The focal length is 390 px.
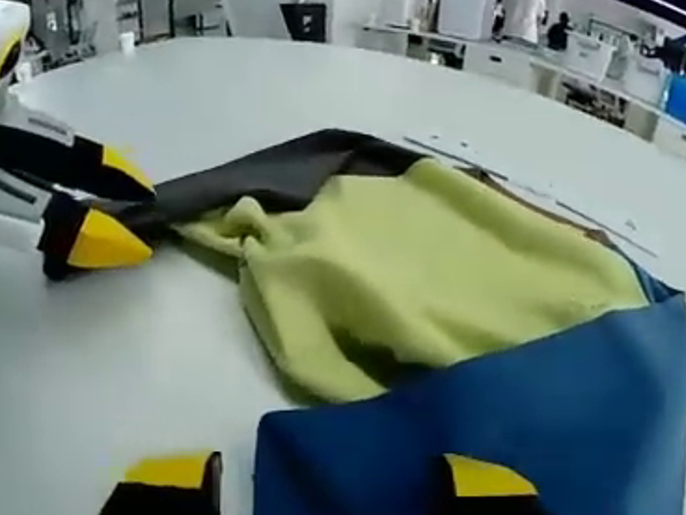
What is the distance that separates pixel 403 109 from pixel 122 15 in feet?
20.97

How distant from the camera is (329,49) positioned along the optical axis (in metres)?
1.03

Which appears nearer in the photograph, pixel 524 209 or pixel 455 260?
pixel 455 260

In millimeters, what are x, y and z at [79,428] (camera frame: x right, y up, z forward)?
(-112, -72, 128)

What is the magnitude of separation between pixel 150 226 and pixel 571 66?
2.26 meters

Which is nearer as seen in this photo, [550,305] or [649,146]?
[550,305]

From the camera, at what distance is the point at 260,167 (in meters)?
0.31

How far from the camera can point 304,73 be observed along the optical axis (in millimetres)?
697

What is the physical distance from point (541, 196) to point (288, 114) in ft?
1.02

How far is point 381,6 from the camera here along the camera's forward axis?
2.23 meters

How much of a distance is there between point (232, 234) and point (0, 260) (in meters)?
0.19

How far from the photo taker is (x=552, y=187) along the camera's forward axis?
0.36 metres

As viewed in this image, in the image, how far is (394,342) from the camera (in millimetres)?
152

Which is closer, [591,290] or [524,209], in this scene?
[591,290]

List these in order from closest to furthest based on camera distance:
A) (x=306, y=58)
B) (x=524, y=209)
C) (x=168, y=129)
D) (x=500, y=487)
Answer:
1. (x=500, y=487)
2. (x=524, y=209)
3. (x=168, y=129)
4. (x=306, y=58)

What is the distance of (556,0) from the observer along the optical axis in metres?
4.61

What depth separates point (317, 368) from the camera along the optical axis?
15.3 cm

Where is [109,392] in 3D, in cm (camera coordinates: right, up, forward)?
(-10.4, -6.0, 14.5)

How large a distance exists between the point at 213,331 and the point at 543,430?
15.1 centimetres

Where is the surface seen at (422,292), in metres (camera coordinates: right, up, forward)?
(0.042, -0.018, 0.206)

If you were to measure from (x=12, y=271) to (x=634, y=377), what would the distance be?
0.37 meters

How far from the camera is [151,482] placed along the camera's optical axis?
0.08 meters

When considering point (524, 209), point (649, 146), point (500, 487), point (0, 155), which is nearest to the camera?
point (500, 487)
